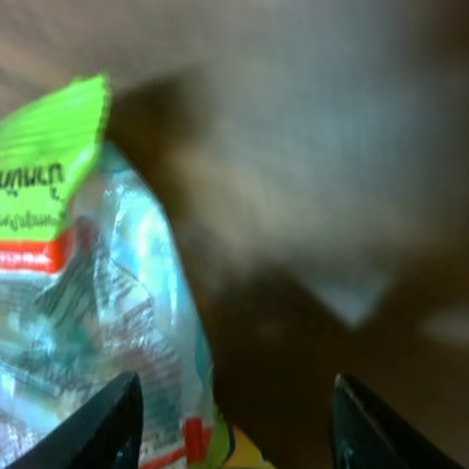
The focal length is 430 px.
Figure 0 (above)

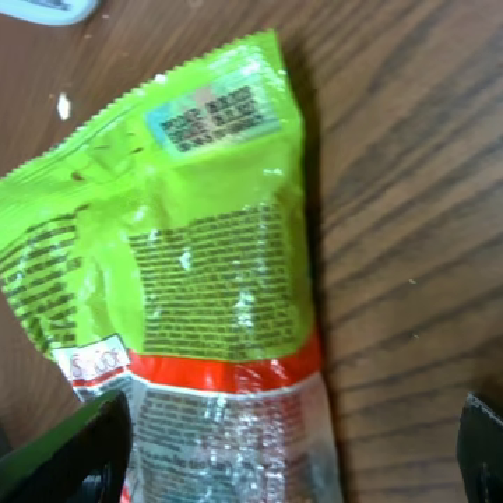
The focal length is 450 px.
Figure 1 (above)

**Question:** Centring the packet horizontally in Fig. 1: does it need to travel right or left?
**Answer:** right

